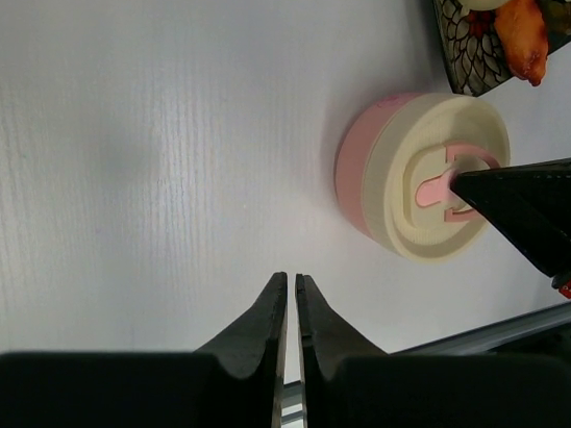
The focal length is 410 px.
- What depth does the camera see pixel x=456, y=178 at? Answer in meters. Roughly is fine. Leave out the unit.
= 0.26
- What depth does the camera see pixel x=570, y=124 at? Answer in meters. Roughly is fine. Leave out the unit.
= 0.41
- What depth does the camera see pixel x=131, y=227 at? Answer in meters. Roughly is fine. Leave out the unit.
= 0.25
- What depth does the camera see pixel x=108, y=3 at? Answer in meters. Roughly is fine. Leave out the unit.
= 0.21
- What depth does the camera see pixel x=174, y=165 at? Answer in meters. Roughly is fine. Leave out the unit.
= 0.25
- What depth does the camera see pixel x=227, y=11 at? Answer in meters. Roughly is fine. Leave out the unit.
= 0.24
